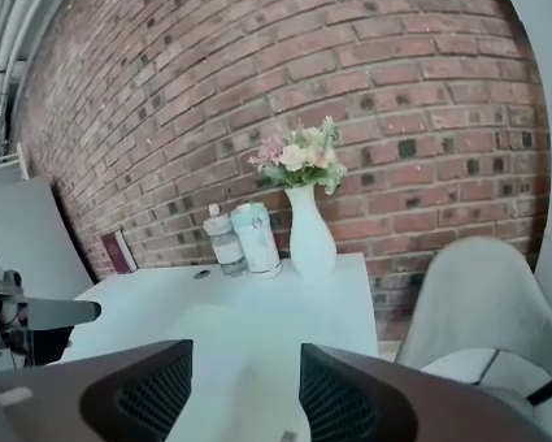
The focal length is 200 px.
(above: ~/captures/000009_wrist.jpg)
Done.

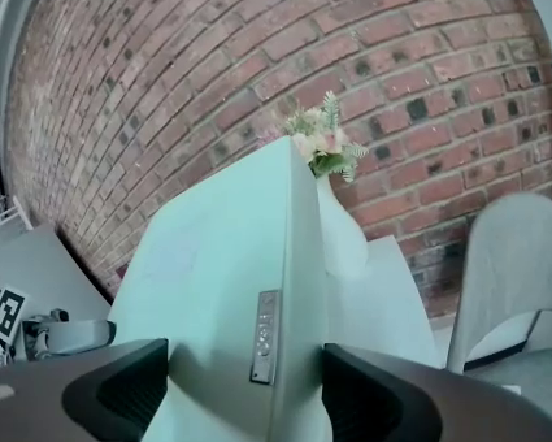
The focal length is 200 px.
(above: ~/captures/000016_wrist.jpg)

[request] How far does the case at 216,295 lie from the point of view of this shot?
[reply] 9.1 cm
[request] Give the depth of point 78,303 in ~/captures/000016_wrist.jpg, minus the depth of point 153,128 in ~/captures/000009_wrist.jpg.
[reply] 21.6 cm
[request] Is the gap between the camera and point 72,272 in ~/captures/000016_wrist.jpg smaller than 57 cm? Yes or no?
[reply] no
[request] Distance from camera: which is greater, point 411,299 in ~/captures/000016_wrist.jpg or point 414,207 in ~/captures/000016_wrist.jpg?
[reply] point 414,207 in ~/captures/000016_wrist.jpg
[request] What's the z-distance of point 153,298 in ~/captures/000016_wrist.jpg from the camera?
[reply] 10.5 cm
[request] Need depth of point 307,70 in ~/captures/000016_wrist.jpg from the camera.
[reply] 35.9 cm
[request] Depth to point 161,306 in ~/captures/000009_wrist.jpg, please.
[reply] 45.2 cm
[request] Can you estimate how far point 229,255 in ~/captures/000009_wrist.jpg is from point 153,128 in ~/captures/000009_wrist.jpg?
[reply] 49.4 cm
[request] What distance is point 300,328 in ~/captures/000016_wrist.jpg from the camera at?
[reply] 7.6 cm
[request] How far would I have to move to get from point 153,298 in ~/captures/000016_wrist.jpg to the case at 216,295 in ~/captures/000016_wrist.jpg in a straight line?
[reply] 5.3 cm
